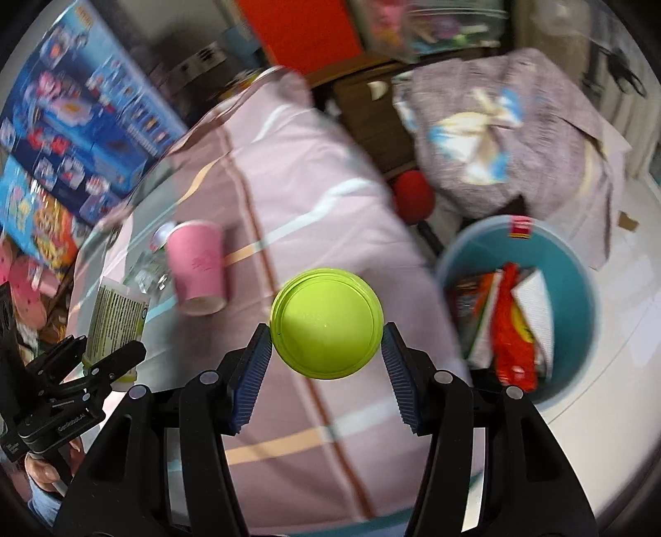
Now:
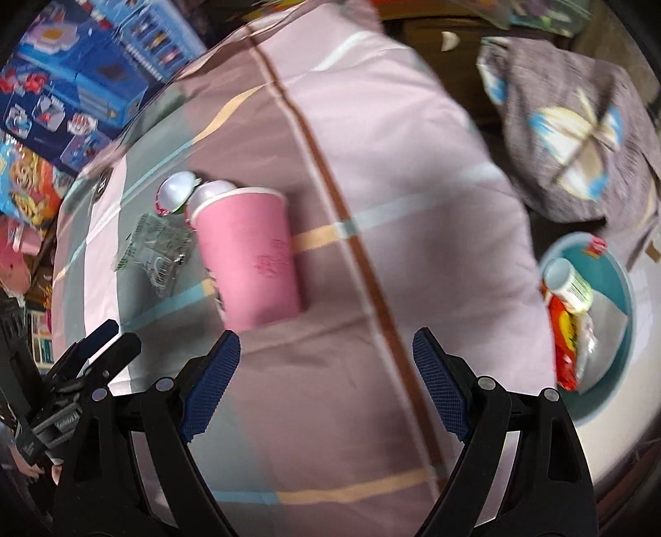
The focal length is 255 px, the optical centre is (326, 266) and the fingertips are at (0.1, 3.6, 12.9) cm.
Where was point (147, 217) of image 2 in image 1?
[144, 253]
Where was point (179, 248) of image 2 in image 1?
[163, 272]
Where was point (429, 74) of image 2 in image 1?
[326, 127]
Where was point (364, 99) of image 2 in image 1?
[276, 157]
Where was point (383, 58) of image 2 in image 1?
[289, 123]
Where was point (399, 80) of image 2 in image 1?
[298, 137]
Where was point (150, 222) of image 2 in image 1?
[146, 256]
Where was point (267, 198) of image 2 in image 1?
[203, 229]
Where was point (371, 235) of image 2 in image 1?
[273, 247]
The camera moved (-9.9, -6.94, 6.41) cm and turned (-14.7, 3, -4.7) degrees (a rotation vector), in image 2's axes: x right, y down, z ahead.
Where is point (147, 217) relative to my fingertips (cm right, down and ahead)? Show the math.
Match in image 1: (144, 253)
Lens distortion: noticeable, but triangulation still works here
Corrected for the turn = (144, 253) rotated by (14.7, -3, 4.7) degrees = (116, 166)
Disparity in y = 166 − 217 = -51 px
Pixels from centre = 166 − 266 = -100 px
Depth = (focal length × move down − pixels from centre × move ahead) / disparity = (255 × (-6.94) − (-100) × 6.41) / (-51) = (-1769.7 − (-641)) / (-51) = -1128.7 / (-51) = 22.1 cm
Right of the camera ≈ -19.4 cm
Down from the camera ≈ -5.3 cm
From the fingertips = (right, down, depth) − fingertips = (-19.4, -5.3, 22.1) − (0.1, 3.6, 12.9) = (-19.5, -8.9, 9.2) cm
Between the fingers? no
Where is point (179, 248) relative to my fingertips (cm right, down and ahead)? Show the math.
Match in image 1: (163, 272)
Lens distortion: noticeable, but triangulation still works here
Corrected for the turn = (163, 272) rotated by (14.7, -3, 4.7) degrees = (140, 189)
Disparity in y = 189 − 248 = -59 px
Pixels from centre = 189 − 266 = -77 px
Depth = (focal length × move down − pixels from centre × move ahead) / disparity = (255 × (-6.94) − (-77) × 6.41) / (-59) = (-1769.7 − (-493.57)) / (-59) = -1276.13 / (-59) = 21.6 cm
Right of the camera ≈ -14.1 cm
Down from the camera ≈ -1.7 cm
From the fingertips = (right, down, depth) − fingertips = (-14.1, -1.7, 21.6) − (0.1, 3.6, 12.9) = (-14.2, -5.3, 8.7) cm
Between the fingers? no
